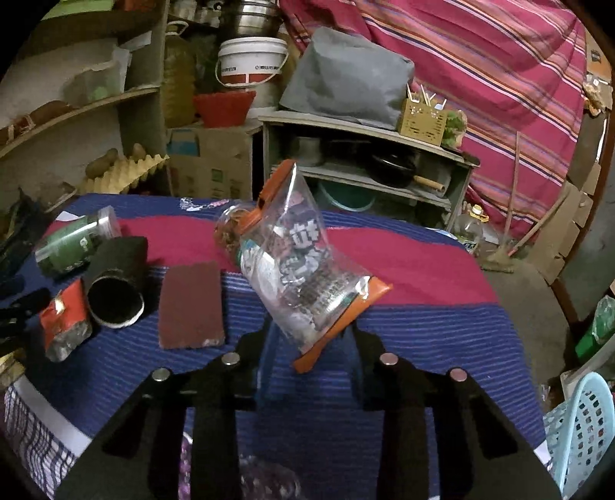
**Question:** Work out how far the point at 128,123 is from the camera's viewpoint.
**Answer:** 23.9 inches.

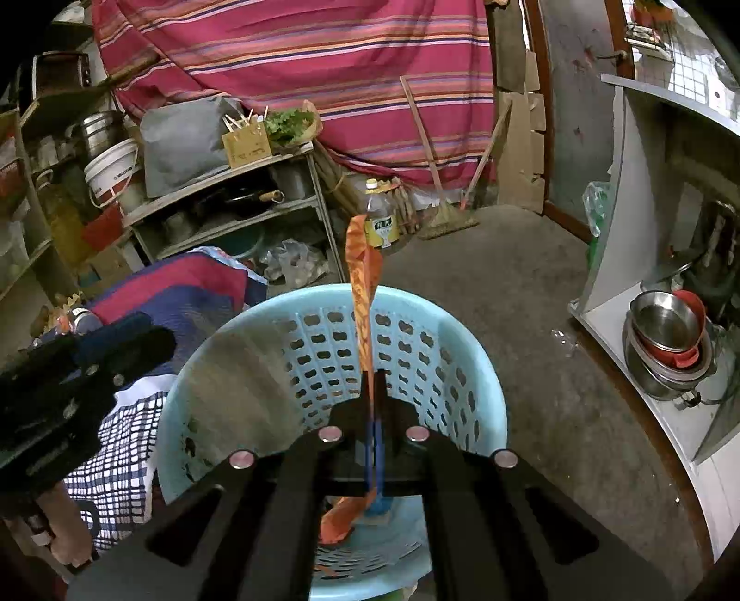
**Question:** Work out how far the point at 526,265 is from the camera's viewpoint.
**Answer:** 41.7 inches.

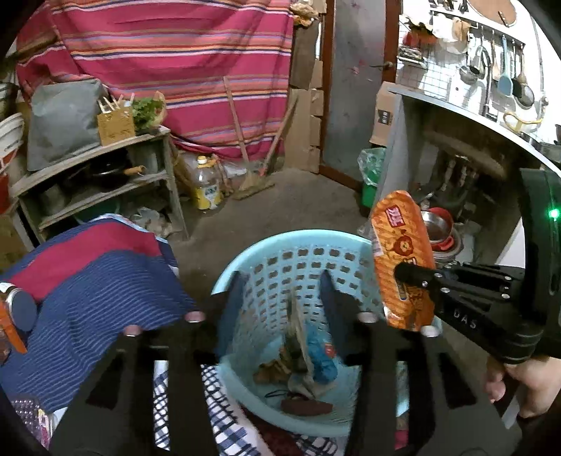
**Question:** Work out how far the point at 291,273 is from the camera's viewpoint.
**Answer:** 12.1 inches.

